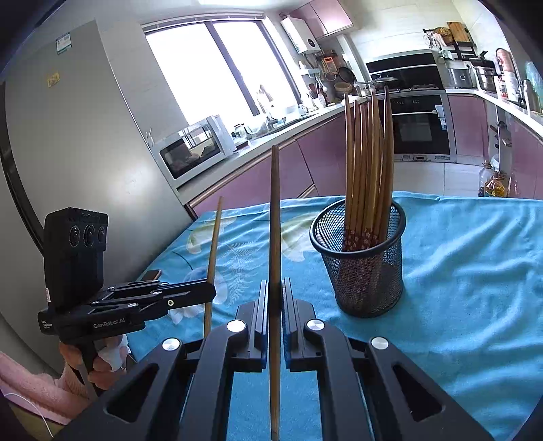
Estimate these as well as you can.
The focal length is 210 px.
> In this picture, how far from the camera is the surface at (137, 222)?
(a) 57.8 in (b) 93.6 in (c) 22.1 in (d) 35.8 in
(c) 22.1 in
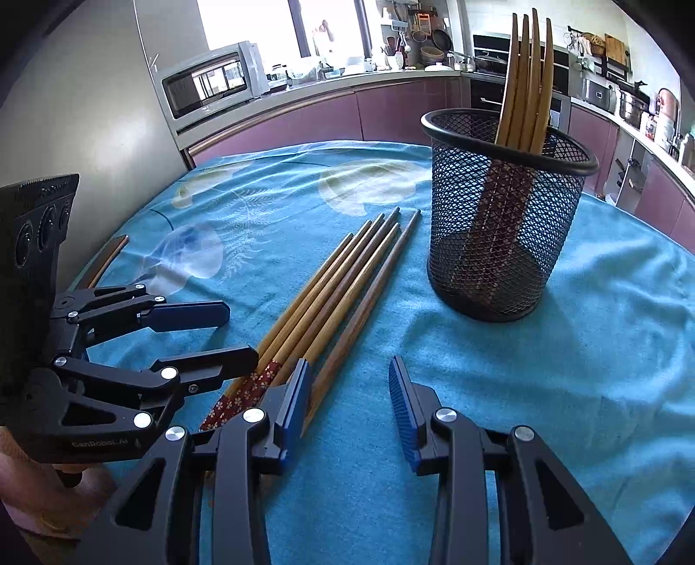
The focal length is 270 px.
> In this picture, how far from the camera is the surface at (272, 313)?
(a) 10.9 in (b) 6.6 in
(b) 6.6 in
